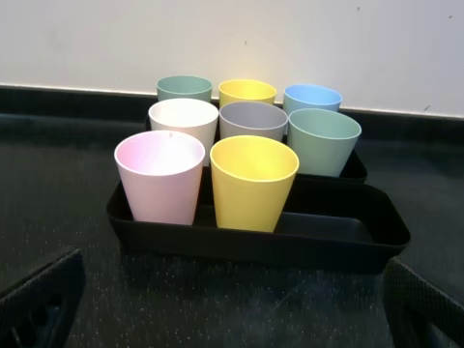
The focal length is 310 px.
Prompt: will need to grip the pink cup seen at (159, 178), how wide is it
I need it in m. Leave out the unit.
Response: 0.066

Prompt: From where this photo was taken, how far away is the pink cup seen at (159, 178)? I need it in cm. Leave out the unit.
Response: 24.1

